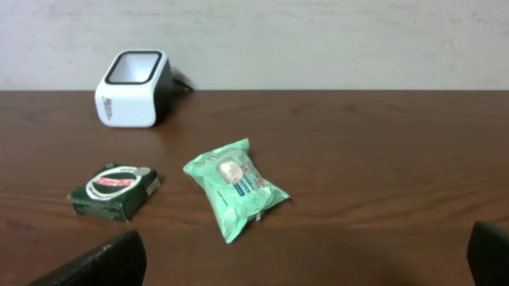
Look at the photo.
Query: Would moving the gripper ahead by 6 inches leave its fingertips short of the small dark green packet at <114, 193>? (Y/N)
Result: Y
Query: So in this shot, is the mint-green packet at <244, 194> right or left of the small dark green packet at <114, 193>?
Result: right
Query: Judging by the photo, are the gripper fingertips left of the white barcode scanner or right of it?
Result: right
Query: In the image, going from the white barcode scanner to the small dark green packet at <114, 193>, is the direction up or down?
Result: down
